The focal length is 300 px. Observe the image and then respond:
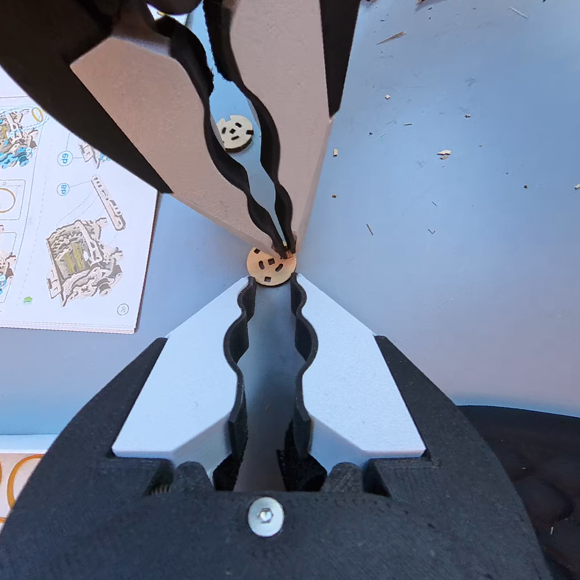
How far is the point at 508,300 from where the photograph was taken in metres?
0.148

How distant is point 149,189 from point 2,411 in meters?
0.140

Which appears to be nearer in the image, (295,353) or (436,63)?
(295,353)

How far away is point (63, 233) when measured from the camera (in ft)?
0.566

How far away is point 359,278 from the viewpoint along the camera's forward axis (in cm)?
15.6

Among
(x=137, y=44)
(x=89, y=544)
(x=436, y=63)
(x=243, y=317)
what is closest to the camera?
(x=89, y=544)

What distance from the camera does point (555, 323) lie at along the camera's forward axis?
0.144 metres

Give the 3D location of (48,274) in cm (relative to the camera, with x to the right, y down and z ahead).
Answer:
(-13.7, -0.8, 16.5)

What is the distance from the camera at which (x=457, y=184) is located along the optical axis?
0.168m

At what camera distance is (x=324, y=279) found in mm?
156

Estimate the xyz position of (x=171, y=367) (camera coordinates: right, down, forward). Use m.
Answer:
(-0.033, 0.022, 0.082)

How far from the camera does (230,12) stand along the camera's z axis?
0.076m

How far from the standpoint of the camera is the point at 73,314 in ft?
0.515

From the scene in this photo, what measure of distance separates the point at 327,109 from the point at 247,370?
4.37 inches

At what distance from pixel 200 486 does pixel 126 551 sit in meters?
0.014

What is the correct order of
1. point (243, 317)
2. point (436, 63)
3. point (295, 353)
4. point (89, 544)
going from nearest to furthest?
1. point (89, 544)
2. point (243, 317)
3. point (295, 353)
4. point (436, 63)

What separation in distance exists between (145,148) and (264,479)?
13.6 cm

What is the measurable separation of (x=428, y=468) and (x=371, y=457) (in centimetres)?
1.1

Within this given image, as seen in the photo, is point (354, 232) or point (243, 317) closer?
point (243, 317)

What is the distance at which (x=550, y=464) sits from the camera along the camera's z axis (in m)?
0.110

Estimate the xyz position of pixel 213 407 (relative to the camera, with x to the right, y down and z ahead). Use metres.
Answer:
(-0.019, 0.029, 0.071)

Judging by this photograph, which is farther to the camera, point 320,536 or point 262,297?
point 262,297

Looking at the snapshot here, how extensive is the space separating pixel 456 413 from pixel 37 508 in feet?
0.289
